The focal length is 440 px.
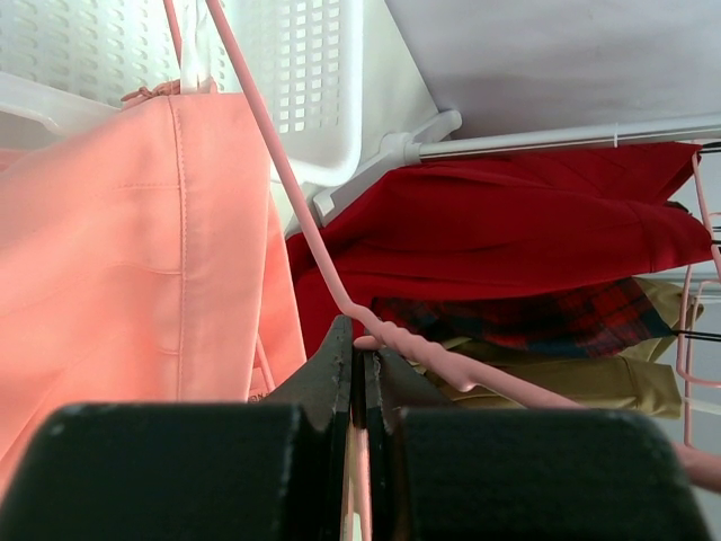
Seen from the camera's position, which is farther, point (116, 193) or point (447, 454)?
point (116, 193)

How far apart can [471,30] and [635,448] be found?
638 millimetres

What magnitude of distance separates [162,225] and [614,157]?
0.498 meters

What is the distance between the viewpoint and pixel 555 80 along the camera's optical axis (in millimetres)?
597

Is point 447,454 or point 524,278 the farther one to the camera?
point 524,278

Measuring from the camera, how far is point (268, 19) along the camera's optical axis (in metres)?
0.355

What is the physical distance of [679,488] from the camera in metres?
0.032

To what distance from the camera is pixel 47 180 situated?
0.534ft

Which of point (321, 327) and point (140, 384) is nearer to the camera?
point (140, 384)

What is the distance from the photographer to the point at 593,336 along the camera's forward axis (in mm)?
396

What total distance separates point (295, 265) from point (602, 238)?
10.13 inches

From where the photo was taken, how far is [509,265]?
1.214 ft

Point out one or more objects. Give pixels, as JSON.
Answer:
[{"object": "hanger", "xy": [295, 197]}]

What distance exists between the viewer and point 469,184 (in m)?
0.386

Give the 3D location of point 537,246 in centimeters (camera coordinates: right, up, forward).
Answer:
(14.4, 2.3, 36.3)

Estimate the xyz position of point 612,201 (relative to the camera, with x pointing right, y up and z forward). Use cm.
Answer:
(19.5, 5.7, 34.3)

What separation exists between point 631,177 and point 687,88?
17.6 centimetres

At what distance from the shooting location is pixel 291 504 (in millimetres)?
36
